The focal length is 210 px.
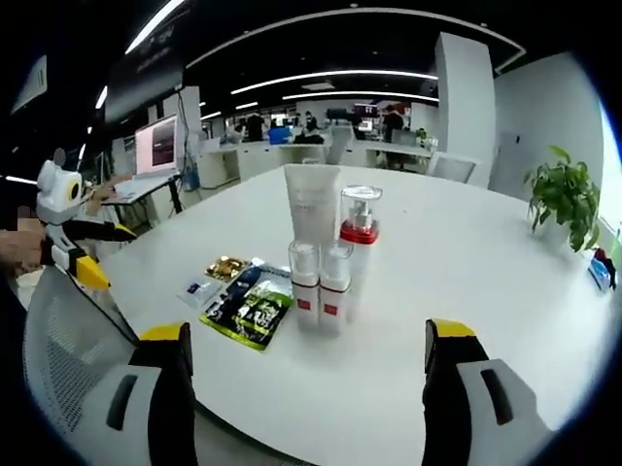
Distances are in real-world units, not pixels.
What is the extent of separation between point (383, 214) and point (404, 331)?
0.38 metres

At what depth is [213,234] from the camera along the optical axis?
1.590 ft

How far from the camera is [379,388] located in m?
0.16

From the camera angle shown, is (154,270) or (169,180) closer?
(154,270)

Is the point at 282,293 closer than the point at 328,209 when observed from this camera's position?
No

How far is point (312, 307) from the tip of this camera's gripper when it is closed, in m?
0.09

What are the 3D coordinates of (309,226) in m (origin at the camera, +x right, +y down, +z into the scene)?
(0.002, -0.008, 0.226)

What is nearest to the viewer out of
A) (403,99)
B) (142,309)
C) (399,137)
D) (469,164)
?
(142,309)

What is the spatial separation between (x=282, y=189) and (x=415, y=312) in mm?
647

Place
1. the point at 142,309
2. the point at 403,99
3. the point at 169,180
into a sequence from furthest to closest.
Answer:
the point at 403,99, the point at 169,180, the point at 142,309

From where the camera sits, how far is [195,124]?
11.466ft

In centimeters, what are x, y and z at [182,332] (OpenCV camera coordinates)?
(-6.5, 5.1, 8.3)

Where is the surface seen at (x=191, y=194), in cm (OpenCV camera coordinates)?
(-207.9, -71.2, 323.7)

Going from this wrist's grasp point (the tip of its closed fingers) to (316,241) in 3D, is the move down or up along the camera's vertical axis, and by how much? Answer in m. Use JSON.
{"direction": "up", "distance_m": 0.048}

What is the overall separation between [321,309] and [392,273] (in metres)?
0.17

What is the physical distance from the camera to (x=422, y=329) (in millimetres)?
221

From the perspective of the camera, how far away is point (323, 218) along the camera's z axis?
21.8cm

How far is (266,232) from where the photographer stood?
481 millimetres

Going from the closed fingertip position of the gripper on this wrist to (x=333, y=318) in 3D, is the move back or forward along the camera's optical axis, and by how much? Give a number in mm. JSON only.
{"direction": "forward", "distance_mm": 89}

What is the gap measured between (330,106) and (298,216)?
18.696ft

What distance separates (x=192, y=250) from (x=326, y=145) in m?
2.38

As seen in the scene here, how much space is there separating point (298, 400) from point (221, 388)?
0.09 meters

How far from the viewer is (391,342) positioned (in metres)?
0.21

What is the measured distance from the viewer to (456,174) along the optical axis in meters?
1.02

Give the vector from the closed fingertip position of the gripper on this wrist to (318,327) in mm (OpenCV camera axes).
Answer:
(2, 60, 108)

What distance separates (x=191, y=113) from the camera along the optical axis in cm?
337.4

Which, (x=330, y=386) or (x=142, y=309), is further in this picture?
(x=142, y=309)
